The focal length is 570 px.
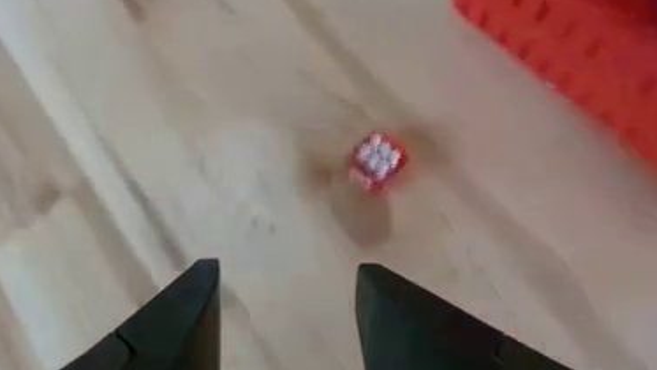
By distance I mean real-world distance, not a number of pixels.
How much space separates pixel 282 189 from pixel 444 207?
4.9 centimetres

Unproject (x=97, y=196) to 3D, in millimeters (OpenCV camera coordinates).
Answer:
(-76, 4, 180)

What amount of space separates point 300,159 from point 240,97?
2.9cm

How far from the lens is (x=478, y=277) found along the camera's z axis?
17.1 cm

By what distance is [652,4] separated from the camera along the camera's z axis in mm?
185

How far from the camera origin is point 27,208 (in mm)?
180

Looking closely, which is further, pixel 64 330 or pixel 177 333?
pixel 64 330

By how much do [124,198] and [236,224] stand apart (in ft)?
0.128

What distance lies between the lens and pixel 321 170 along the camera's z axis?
0.180 m

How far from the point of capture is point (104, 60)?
0.631 feet

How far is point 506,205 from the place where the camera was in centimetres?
17.6

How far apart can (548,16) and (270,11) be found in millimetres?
89

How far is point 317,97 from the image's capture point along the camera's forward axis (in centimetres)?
18.6

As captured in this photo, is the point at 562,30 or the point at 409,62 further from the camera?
the point at 409,62

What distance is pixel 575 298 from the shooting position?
16.9 centimetres

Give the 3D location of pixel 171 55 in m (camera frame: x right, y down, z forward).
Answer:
(-0.054, -0.045, 0.192)

